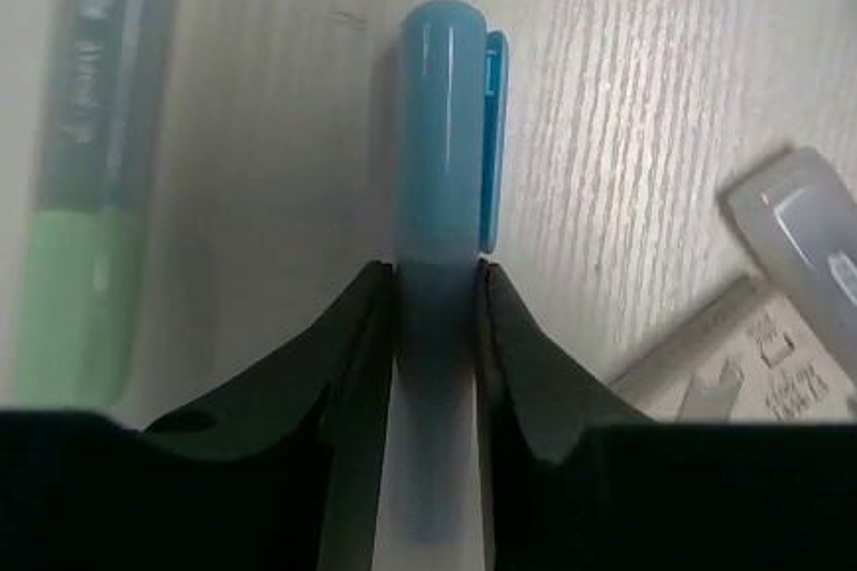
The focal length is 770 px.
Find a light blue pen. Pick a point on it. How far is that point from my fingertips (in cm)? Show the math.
Where the fingertips would meet: at (436, 282), depth ≈ 14.9 cm
Light blue pen: at (454, 62), depth ≈ 13.5 cm
Ahead = object depth - fingertip depth = 13.5 - 14.9 = -1.4 cm
Right of the fingertips ≈ 0.4 cm
Down from the fingertips ≈ -4.0 cm
Total distance = √(ahead² + right² + down²) = √((-1.4)² + 0.4² + (-4.0)²) = 4.3 cm
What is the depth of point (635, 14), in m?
0.171
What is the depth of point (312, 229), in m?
0.174
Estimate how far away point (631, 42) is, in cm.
17.2
